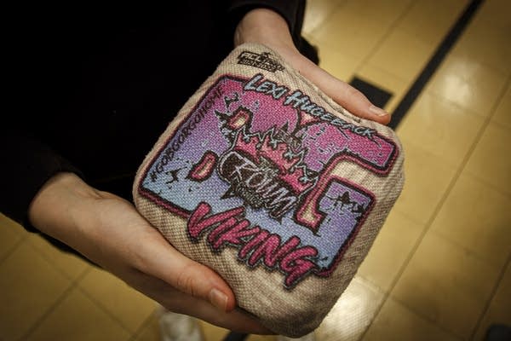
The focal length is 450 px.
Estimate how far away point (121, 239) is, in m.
0.268
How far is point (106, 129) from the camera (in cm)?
29.3
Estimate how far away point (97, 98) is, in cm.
28.5
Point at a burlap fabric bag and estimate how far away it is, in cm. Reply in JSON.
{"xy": [271, 187], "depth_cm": 25.3}
